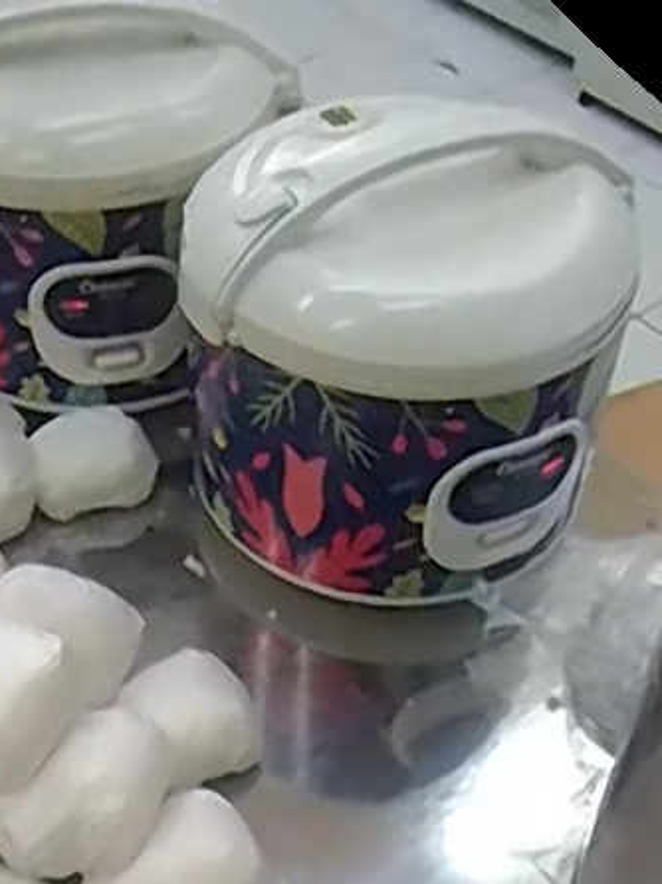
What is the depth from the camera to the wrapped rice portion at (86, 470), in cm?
80.2
